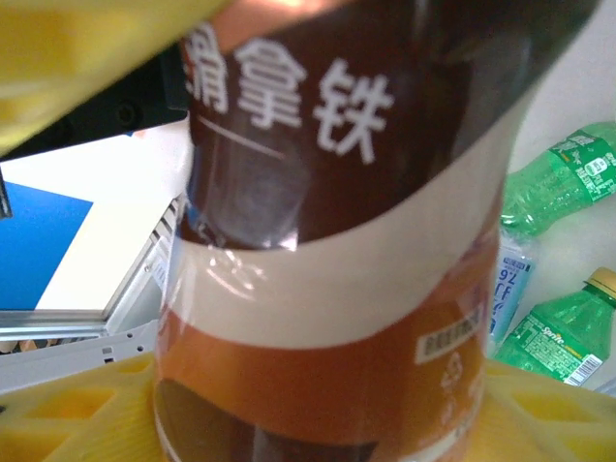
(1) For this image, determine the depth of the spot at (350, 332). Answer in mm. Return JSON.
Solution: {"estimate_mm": 51}
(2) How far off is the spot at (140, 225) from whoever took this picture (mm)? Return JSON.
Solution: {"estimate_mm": 683}
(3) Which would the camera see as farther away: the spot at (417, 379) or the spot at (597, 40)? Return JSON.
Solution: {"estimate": "spot at (597, 40)"}
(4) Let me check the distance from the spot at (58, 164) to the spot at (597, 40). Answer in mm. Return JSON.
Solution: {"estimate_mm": 657}
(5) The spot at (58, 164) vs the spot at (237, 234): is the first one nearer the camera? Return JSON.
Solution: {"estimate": false}
